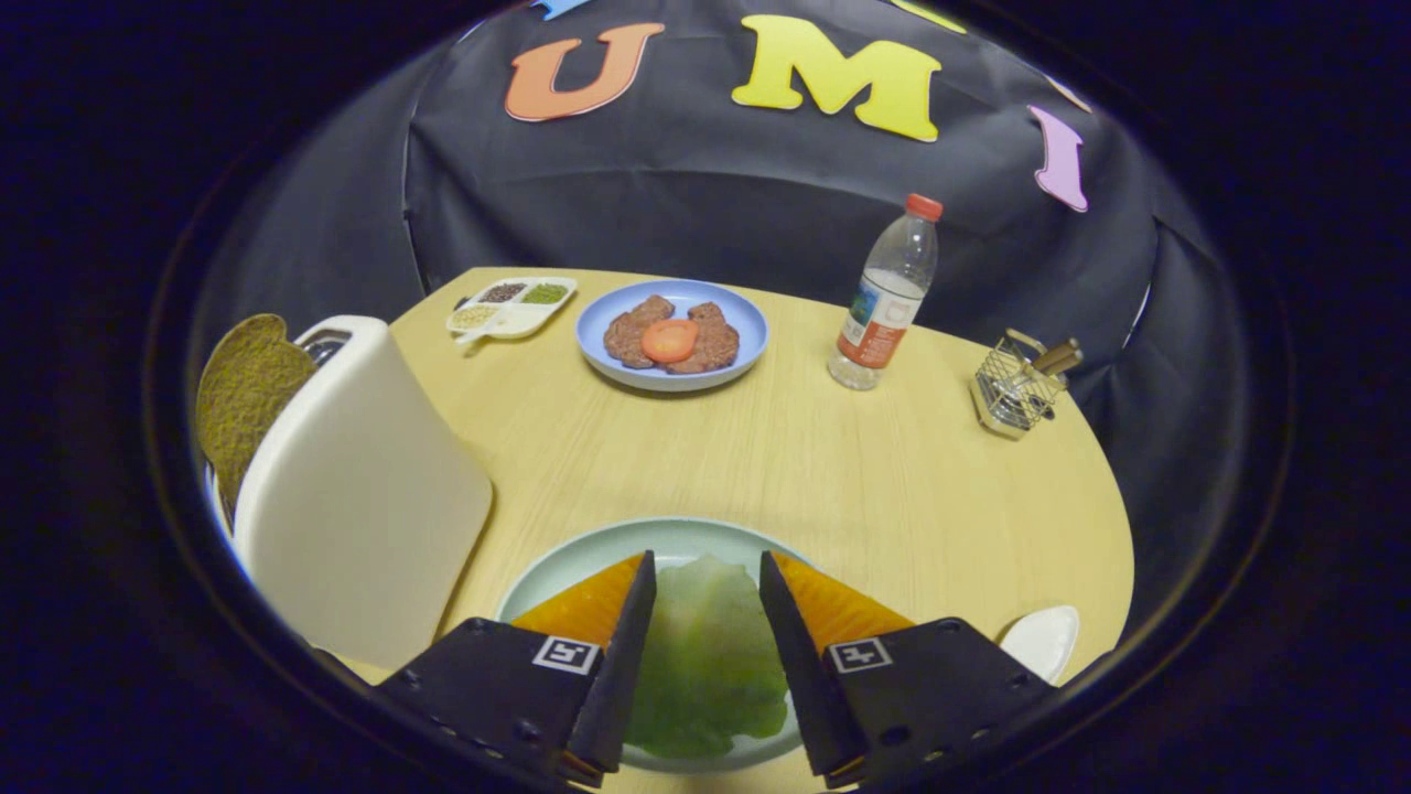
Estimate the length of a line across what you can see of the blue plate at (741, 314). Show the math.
True size ≈ 20.9 cm
Edge pixels: (575, 335), (768, 335)
Apparent size = 768 − 575 = 193 px
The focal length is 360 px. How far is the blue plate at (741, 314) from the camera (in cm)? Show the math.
Distance from the camera = focal length × true size / apparent size = 360 × 20.9 / 193 = 39.0 cm
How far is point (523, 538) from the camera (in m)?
0.196
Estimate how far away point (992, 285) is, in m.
0.509
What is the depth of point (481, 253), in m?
0.576
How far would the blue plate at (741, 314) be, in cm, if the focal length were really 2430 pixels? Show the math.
Distance from the camera = focal length × true size / apparent size = 2430 × 20.9 / 193 = 263.1 cm
